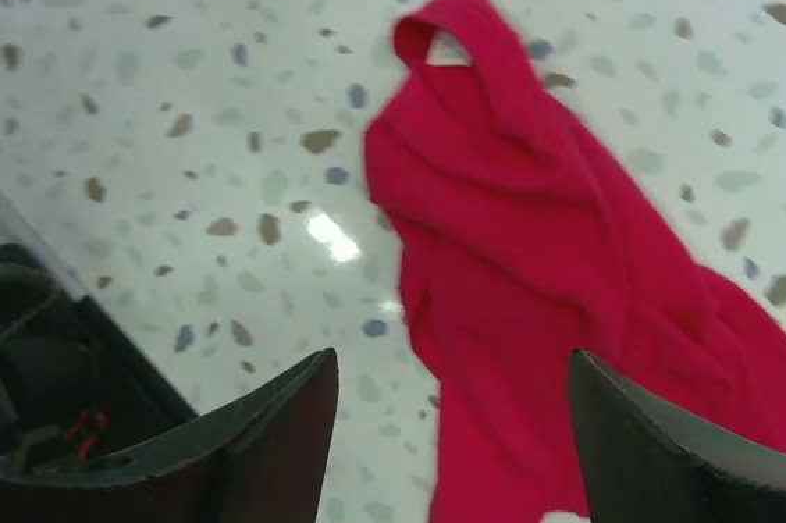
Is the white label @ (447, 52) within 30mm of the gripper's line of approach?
yes
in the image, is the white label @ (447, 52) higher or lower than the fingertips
In the image, the white label @ (447, 52) appears higher than the fingertips.
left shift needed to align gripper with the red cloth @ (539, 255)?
no
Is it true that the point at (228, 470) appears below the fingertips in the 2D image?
Yes.
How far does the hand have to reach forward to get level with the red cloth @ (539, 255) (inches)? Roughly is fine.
5in or so.
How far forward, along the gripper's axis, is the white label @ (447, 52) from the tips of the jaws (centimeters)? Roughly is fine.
About 21cm.
